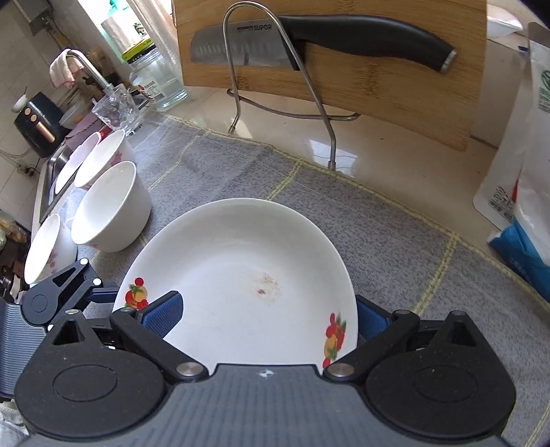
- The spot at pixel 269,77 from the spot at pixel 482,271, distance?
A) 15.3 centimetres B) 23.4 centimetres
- B) 23.4 centimetres
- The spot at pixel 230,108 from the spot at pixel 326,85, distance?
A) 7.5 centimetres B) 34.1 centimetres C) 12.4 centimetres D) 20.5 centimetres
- D) 20.5 centimetres
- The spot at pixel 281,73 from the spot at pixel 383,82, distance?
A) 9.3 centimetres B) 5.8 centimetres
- A) 9.3 centimetres
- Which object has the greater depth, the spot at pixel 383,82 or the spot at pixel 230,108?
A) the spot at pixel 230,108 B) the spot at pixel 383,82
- A) the spot at pixel 230,108
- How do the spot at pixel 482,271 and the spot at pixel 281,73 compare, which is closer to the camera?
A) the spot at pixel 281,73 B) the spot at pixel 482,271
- B) the spot at pixel 482,271
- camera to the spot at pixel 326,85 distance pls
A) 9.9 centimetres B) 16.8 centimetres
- B) 16.8 centimetres
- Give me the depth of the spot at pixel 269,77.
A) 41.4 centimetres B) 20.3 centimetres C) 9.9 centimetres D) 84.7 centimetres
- B) 20.3 centimetres
